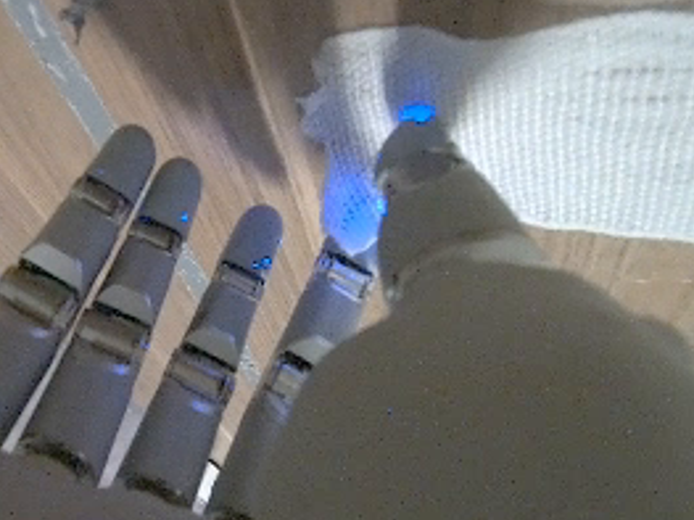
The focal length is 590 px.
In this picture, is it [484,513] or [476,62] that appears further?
[476,62]

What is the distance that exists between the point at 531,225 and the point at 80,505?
130 millimetres

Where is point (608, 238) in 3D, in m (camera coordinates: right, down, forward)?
(0.055, -0.003, 0.157)

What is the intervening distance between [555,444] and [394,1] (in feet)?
0.310

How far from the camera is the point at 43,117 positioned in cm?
20.9

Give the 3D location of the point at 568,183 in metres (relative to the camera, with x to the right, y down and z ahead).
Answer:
(0.044, -0.014, 0.148)

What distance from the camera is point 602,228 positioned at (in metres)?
0.155

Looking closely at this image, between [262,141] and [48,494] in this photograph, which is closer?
[48,494]

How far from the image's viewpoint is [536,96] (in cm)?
13.3

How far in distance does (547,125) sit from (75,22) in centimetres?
11.5

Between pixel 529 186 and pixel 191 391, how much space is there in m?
0.089

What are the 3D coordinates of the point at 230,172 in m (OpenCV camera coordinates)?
(-0.038, -0.026, 0.193)

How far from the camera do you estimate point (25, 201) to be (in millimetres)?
286

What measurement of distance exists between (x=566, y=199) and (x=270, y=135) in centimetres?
7.3

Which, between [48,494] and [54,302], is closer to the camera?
[48,494]

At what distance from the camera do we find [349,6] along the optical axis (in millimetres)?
130

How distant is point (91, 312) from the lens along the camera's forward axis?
106 millimetres

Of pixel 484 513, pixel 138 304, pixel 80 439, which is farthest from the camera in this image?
pixel 138 304

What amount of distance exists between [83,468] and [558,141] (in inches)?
4.37

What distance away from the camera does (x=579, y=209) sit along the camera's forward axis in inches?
6.02

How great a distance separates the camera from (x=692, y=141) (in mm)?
131

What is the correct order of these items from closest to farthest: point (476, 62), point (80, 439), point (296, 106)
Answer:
point (80, 439) → point (476, 62) → point (296, 106)

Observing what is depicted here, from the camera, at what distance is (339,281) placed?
139 millimetres
